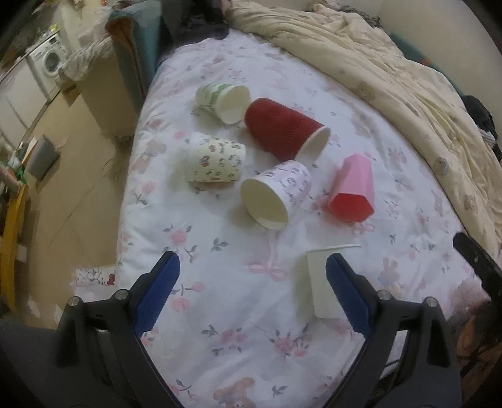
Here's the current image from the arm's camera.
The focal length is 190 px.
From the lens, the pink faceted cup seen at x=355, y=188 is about 0.23m away.
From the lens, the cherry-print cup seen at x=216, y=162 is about 0.22m away.
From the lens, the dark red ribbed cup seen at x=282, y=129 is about 0.25m away.
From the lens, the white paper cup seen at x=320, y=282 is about 0.20m away.
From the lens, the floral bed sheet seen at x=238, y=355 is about 0.17m away.
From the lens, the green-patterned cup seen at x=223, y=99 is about 0.27m away.
